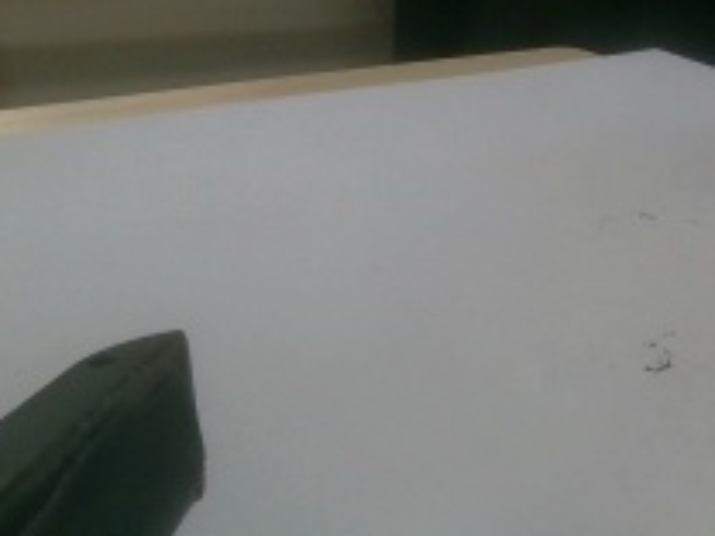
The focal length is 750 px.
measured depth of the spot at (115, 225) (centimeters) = 32.3
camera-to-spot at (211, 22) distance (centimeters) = 164.1
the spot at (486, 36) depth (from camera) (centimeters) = 132.9
